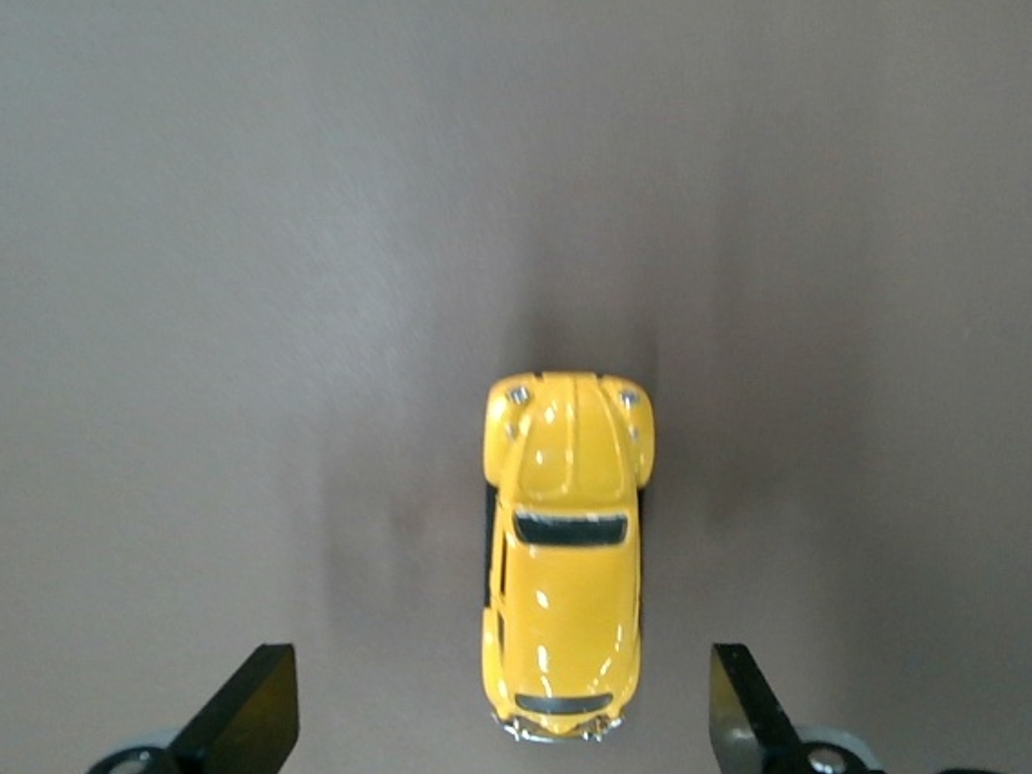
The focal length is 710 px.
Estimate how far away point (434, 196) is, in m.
0.194
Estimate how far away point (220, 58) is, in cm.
18.7
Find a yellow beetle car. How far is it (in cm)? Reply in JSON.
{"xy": [570, 439], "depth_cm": 17.3}
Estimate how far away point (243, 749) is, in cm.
12.5
